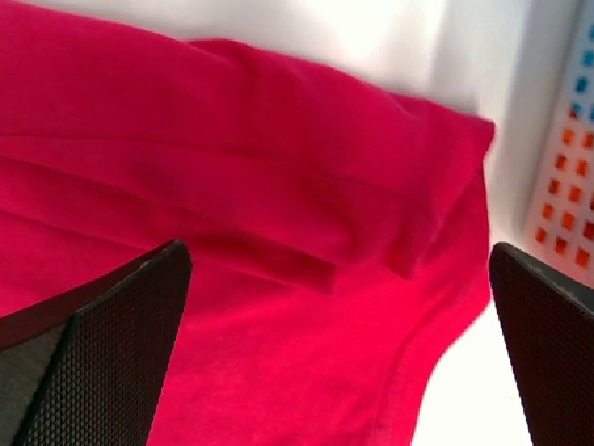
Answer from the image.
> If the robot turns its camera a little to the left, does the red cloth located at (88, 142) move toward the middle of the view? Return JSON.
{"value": "yes"}
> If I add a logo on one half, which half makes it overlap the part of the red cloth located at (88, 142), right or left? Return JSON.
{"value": "left"}
